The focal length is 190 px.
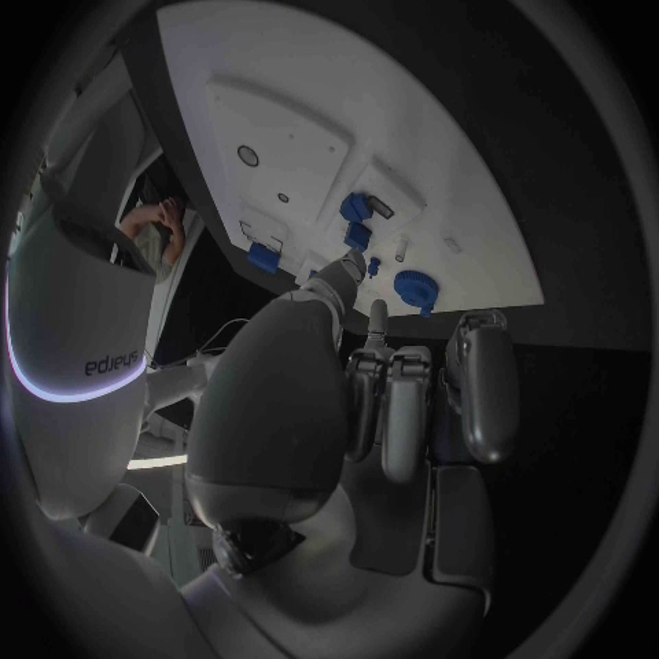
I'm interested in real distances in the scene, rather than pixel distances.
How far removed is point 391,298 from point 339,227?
0.163 m

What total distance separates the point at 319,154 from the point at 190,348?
1464mm

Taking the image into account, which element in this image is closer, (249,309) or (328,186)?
(328,186)

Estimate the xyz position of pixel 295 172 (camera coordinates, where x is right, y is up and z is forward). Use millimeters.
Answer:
(-31, 106, 134)

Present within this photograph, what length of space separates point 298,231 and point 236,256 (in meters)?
0.333

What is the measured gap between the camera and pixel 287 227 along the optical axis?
235mm

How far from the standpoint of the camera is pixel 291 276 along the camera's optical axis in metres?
0.453

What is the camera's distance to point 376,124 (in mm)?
85

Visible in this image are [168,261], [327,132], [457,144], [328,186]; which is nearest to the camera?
[457,144]

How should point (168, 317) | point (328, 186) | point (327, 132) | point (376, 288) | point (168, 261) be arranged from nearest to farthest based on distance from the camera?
1. point (327, 132)
2. point (328, 186)
3. point (376, 288)
4. point (168, 261)
5. point (168, 317)

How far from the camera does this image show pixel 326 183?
0.442 ft

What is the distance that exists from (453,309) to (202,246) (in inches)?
66.00

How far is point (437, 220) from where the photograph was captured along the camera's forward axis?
12.9 cm

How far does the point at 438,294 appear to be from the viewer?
22.6 centimetres

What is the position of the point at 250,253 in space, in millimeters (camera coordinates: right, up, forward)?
(-147, 111, 305)

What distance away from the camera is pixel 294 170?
0.434ft

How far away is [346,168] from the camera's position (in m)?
0.124

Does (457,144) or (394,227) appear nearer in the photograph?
(457,144)

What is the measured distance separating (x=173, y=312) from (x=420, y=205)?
1.581 metres

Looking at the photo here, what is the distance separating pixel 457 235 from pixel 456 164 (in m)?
0.058

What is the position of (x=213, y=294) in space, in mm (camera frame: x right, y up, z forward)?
(-900, 219, 1236)

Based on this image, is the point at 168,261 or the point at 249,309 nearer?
the point at 168,261

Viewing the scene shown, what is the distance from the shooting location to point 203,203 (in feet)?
0.856
